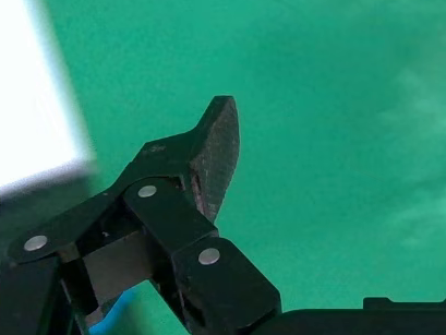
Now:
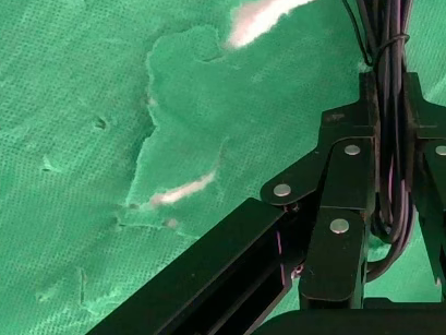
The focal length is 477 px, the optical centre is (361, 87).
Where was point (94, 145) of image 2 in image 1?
[435, 125]
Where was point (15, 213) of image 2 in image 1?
[394, 156]
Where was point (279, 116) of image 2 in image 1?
out of view
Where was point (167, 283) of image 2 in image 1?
on the gripper
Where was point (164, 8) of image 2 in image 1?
out of view
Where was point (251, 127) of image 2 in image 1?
out of view
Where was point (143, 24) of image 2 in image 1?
out of view
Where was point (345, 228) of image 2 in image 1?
on the gripper
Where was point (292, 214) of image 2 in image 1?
on the gripper
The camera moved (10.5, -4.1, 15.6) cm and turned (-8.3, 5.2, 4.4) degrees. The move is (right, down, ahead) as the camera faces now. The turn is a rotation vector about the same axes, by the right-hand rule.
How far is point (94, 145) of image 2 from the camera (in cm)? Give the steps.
Same point in image 1: (435, 125)
Lens distortion: small
Without the rotation = (435, 125) rotated by (8.3, -5.2, -4.4) degrees = (391, 52)
Parallax in x = 391 - 94 = 297 px
Pixels from centre = 391 - 361 = 30 px
Depth = (focal length * move right - pixels from centre * move ahead) / parallax = (477 * 10.5 - 30 * 15.6) / 297 = (5008.5 - 468) / 297 = 4540.5 / 297 = 15.3 cm
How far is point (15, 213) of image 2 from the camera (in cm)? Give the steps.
Same point in image 1: (394, 156)
Lens distortion: too large to triangulate
Estimated depth ≈ 15.0 cm
